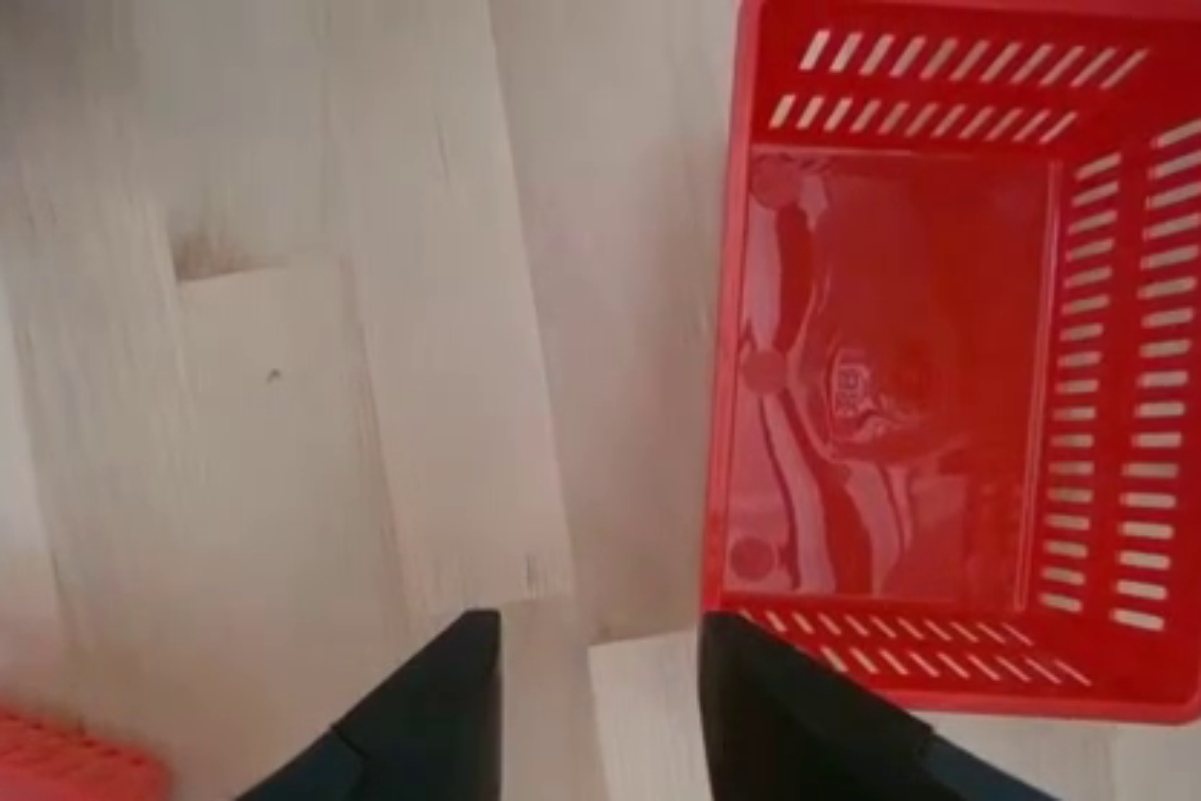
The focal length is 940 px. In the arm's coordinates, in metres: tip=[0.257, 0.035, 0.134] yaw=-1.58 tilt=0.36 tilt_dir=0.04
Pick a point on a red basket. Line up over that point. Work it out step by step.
Red basket: pixel (1000, 154)
Going straight down, the gripper lands at: (566, 589)
Error right in the picture ~ 0.117 m
Error up in the picture ~ 0.118 m
Picture right, in the arm's axes = (cos(yaw), sin(yaw)) = (cos(-1.58), sin(-1.58)) = (-0.009, -1.000)
Picture up, in the arm's axes = (-sin(yaw), cos(yaw)) = (1.000, -0.009)
Move = error right * picture right + error up * picture up = 0.117 * (-0.009, -1.000) + 0.118 * (1.000, -0.009) = (0.117, -0.118) m
New position = tip + move = (0.257, 0.035) + (0.117, -0.118) = (0.374, -0.083) m
Distance to move = sqrt(0.117**2 + (-0.118)**2) = 0.166 m
Lined up before the move (within 0.02 m)? 0.166 >= 0.02, so no
